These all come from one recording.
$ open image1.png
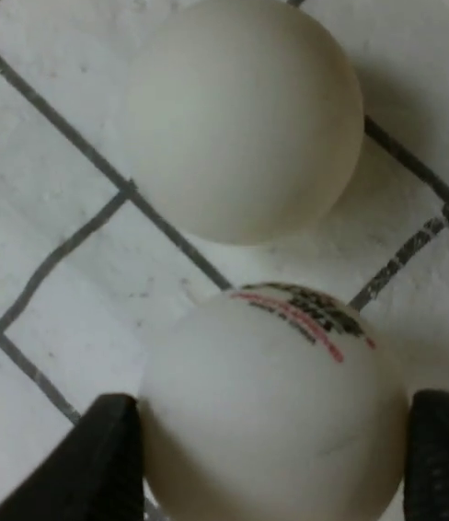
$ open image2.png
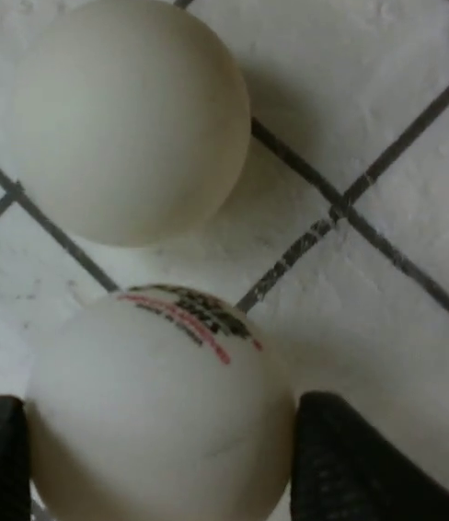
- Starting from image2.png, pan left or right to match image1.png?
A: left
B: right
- A
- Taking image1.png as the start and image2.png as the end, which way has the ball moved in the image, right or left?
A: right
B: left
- B
